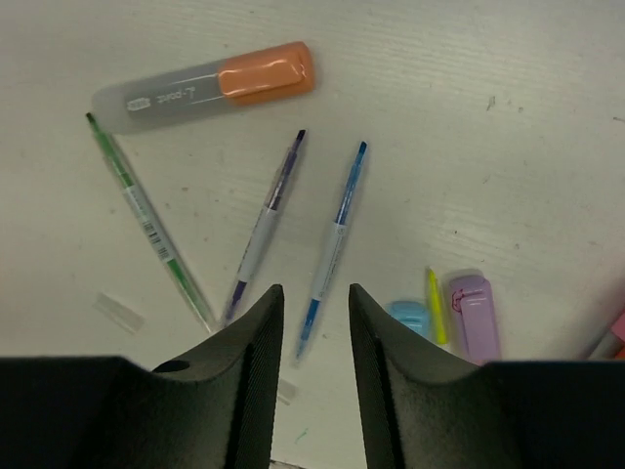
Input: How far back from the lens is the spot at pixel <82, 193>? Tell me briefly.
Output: I'd estimate 23.0 cm.
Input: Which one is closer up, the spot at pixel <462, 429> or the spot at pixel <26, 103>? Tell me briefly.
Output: The spot at pixel <462, 429> is closest.
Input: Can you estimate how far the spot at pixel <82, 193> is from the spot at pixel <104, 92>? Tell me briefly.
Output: I get 6.4 cm.
